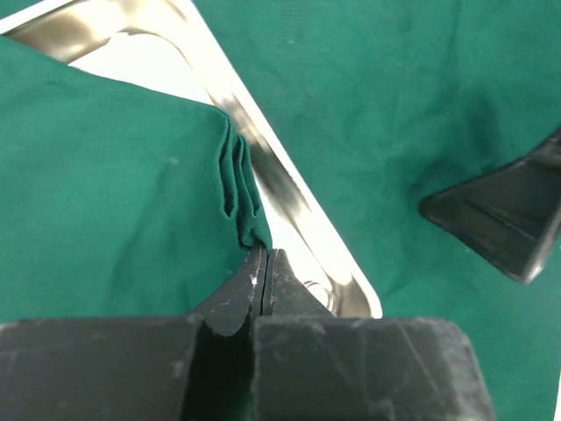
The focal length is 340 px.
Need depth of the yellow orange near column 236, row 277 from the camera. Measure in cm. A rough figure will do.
I don't see the yellow orange anywhere in the frame.
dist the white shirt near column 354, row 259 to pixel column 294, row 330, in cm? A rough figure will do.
I can't answer that: there isn't a white shirt in the photo.
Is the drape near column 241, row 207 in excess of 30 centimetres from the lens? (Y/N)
N
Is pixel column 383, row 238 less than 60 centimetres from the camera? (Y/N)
Y
